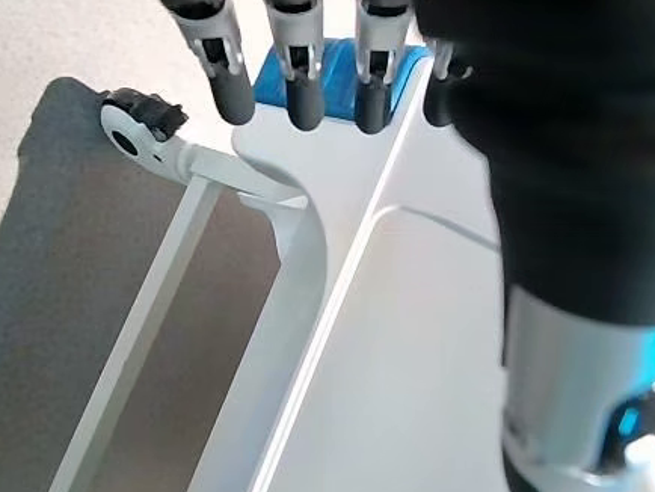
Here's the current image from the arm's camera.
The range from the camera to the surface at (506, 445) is 3.4 inches.
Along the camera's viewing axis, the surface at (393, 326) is 9.0 inches out.
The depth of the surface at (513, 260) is 2.7 inches.
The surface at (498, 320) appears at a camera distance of 8.4 inches.
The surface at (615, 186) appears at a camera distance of 2.1 inches.
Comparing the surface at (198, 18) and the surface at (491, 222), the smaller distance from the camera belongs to the surface at (198, 18).
